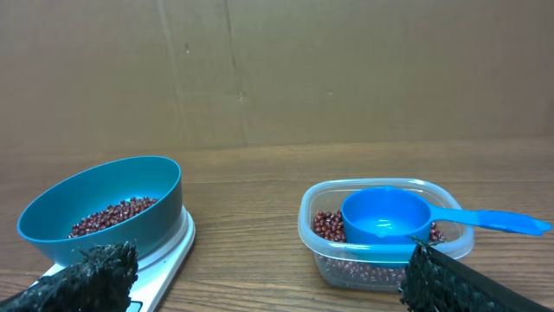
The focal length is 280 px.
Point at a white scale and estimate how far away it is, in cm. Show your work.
Position in the image: (160, 263)
Opposite edges: (148, 254), (177, 271)
Span in pixels = √((177 - 148)² + (271 - 254)²) = 34 px
Real span ≈ 3.7 cm
Depth = focal length · real span / span in pixels = 280 · 3.7 / 34 = 30.5 cm
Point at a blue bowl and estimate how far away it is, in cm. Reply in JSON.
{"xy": [143, 176], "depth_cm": 39.2}
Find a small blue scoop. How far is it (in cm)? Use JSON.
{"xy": [389, 215], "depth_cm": 32.1}
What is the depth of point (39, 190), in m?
0.567
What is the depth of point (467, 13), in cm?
48.9
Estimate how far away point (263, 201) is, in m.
0.447
